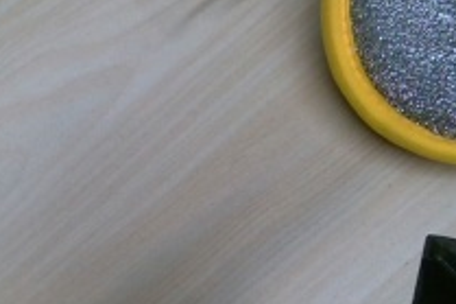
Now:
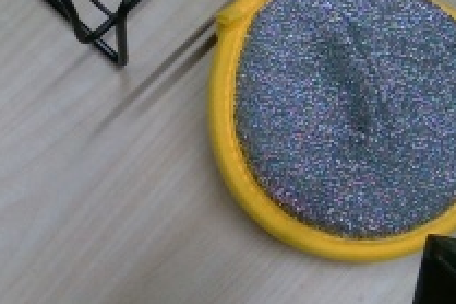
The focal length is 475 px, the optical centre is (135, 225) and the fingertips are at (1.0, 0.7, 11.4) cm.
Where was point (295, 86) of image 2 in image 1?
out of view
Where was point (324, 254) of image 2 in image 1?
[421, 153]
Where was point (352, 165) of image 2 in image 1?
out of view
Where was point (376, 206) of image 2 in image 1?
out of view
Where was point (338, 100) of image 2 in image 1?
out of view
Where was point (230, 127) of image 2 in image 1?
[344, 9]
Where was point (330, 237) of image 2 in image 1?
[432, 133]
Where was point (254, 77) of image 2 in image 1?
out of view
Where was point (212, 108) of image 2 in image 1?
out of view
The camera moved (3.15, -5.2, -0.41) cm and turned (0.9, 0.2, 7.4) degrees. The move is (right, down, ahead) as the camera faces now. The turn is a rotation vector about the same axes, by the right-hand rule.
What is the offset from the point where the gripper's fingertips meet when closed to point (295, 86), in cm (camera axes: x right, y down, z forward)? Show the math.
Same point in image 1: out of view, so can't triangulate
Depth by eye ~ 18.4 cm
Right of the camera = (x - centre x) * depth / focal length = (295 - 135) * 18.4 / 475 = 6.2 cm
Down from the camera = (y - centre y) * depth / focal length = (86 - 225) * 18.4 / 475 = -5.4 cm
From the fingertips = (right, down, depth) - fingertips = (6.2, -5.4, 18.4) - (1.0, 0.7, 11.4) = (5.2, -6.1, 7.0) cm
Between the fingers? no
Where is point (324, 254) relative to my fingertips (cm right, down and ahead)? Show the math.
Same point in image 1: (421, 153)
Lens distortion: small
With the camera's turn undone = (421, 153) rotated by (-0.9, -0.2, -7.4) degrees = (407, 125)
Disparity in y = 125 - 254 = -129 px
Pixels from centre = 125 - 225 = -100 px
Depth = (focal length * move down - pixels from centre * move ahead) / disparity = (475 * (-5.2) - (-100) * (-0.41)) / (-129) = (-2470 - 41) / (-129) = -2511 / (-129) = 19.5 cm
Right of the camera = (x - centre x) * depth / focal length = (324 - 135) * 19.5 / 475 = 7.8 cm
Down from the camera = (y - centre y) * depth / focal length = (254 - 225) * 19.5 / 475 = 1.2 cm
From the fingertips = (right, down, depth) - fingertips = (7.8, 1.2, 19.5) - (1.0, 0.7, 11.4) = (6.8, 0.5, 8.1) cm
Between the fingers? no
